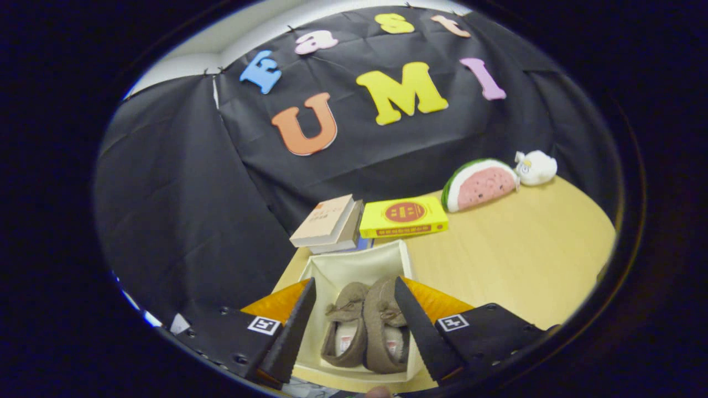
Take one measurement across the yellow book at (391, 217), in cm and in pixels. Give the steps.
Physical span ≈ 26.9 cm
Endpoints: (360, 221), (445, 212)
Span in pixels = √((445 - 360)² + (221 - 212)²) = 85 px
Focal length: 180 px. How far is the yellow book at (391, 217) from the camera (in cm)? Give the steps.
Depth = focal length × physical span / span in pixels = 180 × 26.9 / 85 = 57.0 cm
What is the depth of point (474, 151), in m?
0.698
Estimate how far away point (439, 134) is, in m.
0.697
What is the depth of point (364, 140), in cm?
76.5
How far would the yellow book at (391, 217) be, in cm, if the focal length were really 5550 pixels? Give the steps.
Depth = focal length × physical span / span in pixels = 5550 × 26.9 / 85 = 1756.4 cm
